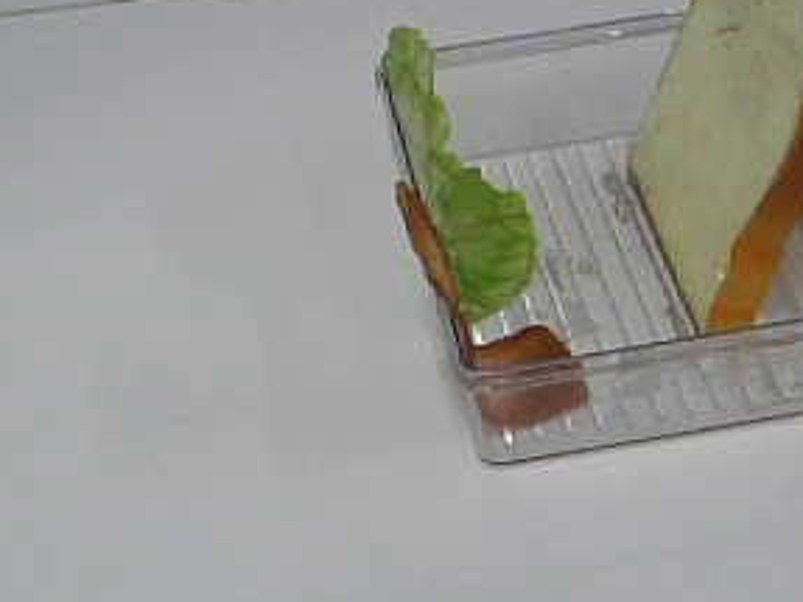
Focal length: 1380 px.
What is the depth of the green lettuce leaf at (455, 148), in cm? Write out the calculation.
Actual size: about 10.6 cm
Edges: (411, 29), (511, 300)
Size in the image = sqrt((511 - 411)^2 + (300 - 29)^2) = 289 px
Distance from the camera = focal length * actual size / size in the image = 1380 * 10.6 / 289 = 50.6 cm
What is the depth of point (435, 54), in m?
0.554
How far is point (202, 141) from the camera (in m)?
0.607
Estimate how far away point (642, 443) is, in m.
0.481
